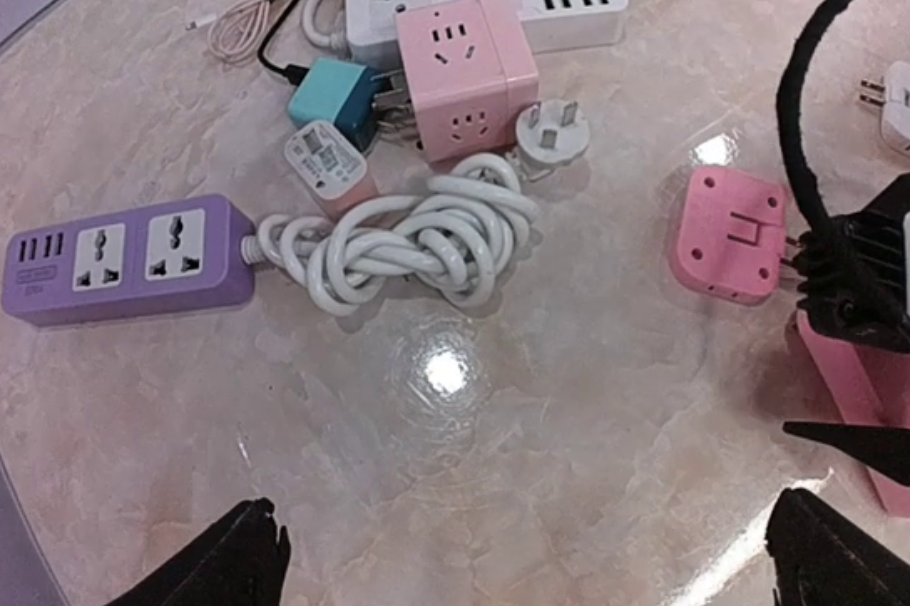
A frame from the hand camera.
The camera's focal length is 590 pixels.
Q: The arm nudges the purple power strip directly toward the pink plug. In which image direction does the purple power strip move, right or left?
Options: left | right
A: right
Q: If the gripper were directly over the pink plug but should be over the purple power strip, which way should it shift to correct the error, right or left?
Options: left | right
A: left
